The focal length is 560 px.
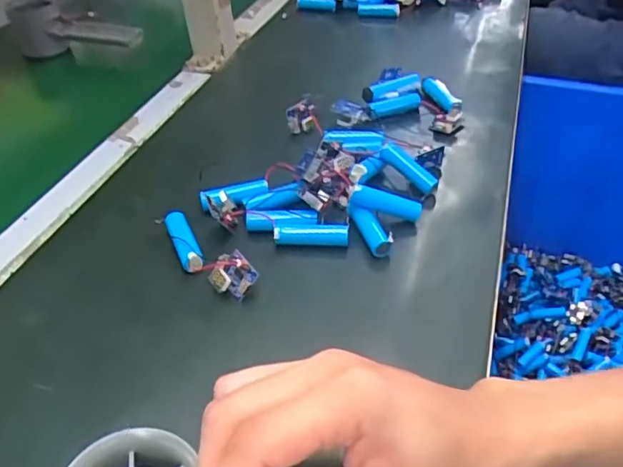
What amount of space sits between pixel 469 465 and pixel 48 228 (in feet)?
1.092

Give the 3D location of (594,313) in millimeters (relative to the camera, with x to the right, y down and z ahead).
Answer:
(393, 112, 786)

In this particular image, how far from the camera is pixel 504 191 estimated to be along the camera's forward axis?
0.423 metres

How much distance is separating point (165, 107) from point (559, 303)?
0.594 metres

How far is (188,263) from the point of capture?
36.5cm

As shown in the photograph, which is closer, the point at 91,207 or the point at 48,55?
the point at 91,207

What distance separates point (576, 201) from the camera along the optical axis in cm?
88.2

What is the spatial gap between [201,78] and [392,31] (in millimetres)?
261

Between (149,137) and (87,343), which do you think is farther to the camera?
(149,137)

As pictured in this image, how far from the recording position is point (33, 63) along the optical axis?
66.7cm

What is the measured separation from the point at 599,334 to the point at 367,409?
2.281 ft

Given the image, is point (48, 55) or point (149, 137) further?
point (48, 55)

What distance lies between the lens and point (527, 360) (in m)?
0.766

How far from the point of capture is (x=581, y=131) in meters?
0.808

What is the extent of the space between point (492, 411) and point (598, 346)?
24.50 inches

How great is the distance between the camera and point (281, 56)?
638 millimetres

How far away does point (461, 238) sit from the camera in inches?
16.05

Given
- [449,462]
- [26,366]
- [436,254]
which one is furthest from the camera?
[436,254]

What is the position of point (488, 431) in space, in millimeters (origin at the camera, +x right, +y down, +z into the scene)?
(69, 78, 222)

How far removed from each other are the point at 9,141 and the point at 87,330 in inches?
21.43

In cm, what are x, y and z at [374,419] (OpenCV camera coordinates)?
(2.2, 6.4, 19.5)

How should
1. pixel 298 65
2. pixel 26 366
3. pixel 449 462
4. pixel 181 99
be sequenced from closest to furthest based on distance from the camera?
pixel 449 462 → pixel 26 366 → pixel 181 99 → pixel 298 65

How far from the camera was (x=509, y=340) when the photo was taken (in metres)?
0.799
